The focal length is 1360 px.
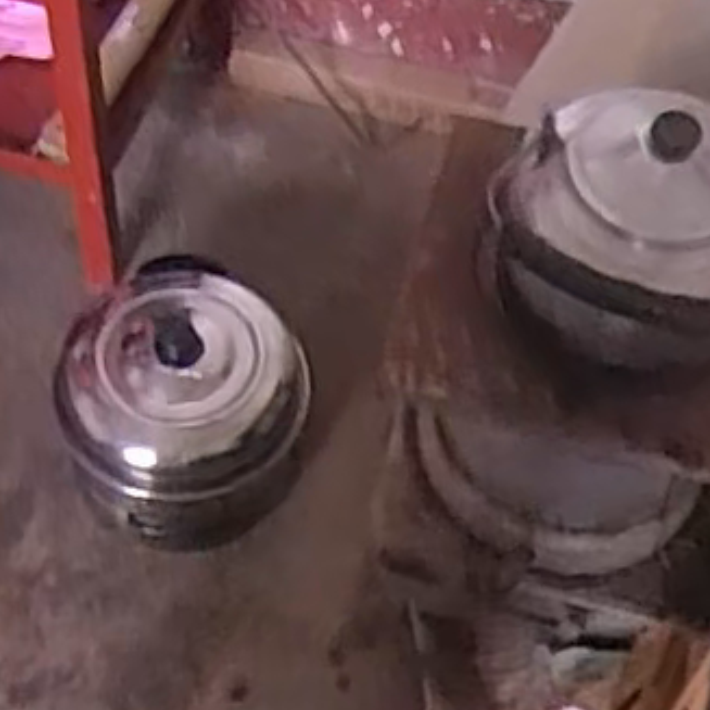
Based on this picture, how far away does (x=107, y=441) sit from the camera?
58.23 inches

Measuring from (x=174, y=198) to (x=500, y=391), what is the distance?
0.749m

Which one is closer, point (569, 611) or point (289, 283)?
point (569, 611)

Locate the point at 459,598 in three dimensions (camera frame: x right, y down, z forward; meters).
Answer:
(0.111, 0.262, 1.534)

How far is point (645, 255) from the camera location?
1071 mm

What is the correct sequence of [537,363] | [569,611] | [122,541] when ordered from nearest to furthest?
[537,363] → [569,611] → [122,541]

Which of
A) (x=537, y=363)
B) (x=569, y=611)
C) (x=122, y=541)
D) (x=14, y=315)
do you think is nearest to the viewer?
(x=537, y=363)

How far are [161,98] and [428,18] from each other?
0.410 meters

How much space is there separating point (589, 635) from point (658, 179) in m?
0.544

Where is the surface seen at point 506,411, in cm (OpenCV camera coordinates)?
(13.2, 4.8, 122.2)

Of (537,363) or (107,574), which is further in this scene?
(107,574)

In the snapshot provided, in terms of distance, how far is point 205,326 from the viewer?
4.928ft

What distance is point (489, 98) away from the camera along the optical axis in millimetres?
1836

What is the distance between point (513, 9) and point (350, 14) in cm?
22.4

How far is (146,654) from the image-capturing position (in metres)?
1.435

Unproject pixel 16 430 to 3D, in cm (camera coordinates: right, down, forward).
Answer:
(-42.2, 9.6, 167.9)

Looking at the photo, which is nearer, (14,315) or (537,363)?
(537,363)

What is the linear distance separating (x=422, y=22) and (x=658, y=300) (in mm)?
870

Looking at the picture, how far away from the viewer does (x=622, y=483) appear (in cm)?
133.5

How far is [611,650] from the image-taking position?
141.5 centimetres

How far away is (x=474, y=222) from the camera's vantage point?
1.244 metres

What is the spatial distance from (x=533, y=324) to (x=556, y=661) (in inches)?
17.02

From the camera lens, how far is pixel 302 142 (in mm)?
1935
